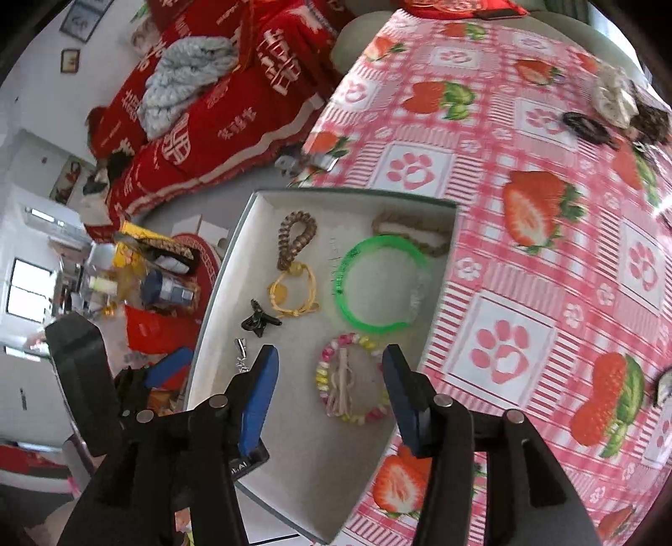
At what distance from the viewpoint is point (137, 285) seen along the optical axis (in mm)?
585

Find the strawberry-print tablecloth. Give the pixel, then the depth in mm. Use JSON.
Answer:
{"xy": [525, 261], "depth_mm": 156}

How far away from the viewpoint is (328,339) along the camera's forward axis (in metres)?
0.213

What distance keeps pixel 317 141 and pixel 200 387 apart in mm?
326

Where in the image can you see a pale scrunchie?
[611,99]

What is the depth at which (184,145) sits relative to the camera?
0.975 m

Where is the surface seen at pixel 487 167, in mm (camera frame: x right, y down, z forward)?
(144, -108, 183)

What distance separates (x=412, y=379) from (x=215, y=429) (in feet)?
0.230

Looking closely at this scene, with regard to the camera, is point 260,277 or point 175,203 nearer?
point 260,277

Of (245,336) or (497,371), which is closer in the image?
(497,371)

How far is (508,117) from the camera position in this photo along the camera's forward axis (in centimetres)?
17.8

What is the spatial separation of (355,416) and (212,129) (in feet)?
3.925

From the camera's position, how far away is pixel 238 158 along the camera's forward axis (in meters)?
1.067

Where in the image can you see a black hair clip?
(586,126)

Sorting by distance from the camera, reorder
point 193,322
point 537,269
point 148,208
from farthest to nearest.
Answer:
1. point 148,208
2. point 193,322
3. point 537,269

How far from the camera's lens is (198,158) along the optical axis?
1.052 meters

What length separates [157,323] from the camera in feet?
1.618

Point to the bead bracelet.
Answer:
[349,378]

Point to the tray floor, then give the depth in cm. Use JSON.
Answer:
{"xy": [303, 454], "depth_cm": 19.7}

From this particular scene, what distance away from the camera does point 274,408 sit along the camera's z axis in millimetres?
221

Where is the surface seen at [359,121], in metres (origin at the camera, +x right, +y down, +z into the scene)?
(0.038, -0.205, 0.271)
